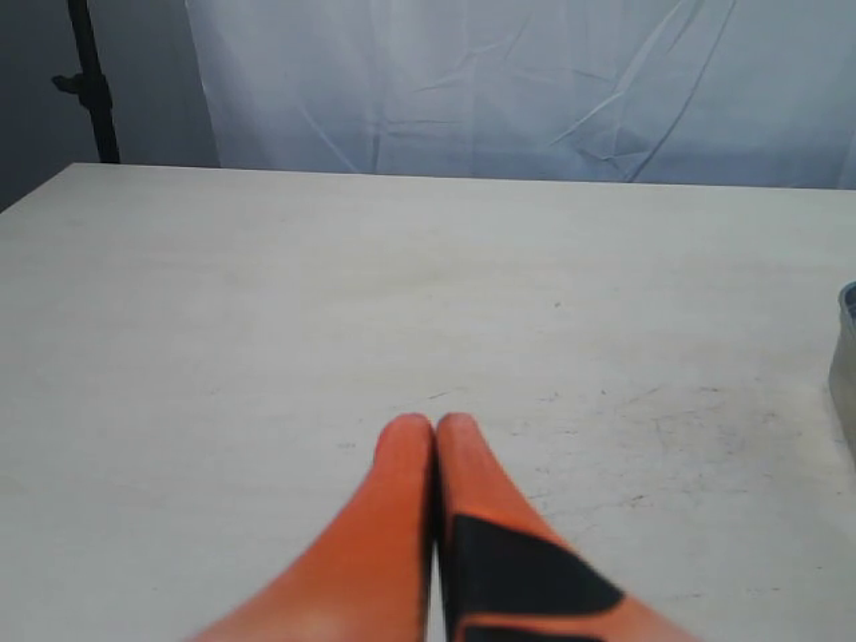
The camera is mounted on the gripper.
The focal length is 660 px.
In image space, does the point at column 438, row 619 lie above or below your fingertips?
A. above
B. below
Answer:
B
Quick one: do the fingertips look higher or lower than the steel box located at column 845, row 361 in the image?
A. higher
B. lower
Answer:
B
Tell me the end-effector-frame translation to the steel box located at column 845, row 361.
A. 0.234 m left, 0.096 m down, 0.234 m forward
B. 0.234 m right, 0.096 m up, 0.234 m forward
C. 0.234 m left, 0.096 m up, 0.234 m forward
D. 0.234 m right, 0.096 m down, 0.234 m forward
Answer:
D
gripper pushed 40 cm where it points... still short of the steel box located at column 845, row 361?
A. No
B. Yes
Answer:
A
